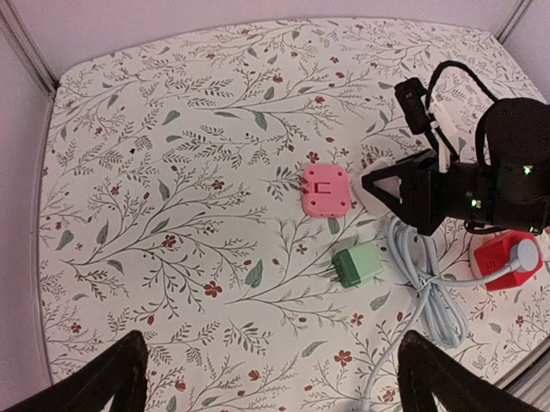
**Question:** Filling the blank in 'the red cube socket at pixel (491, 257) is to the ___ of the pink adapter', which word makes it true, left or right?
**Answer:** right

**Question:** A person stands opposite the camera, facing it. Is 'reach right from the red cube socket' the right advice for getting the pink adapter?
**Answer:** yes

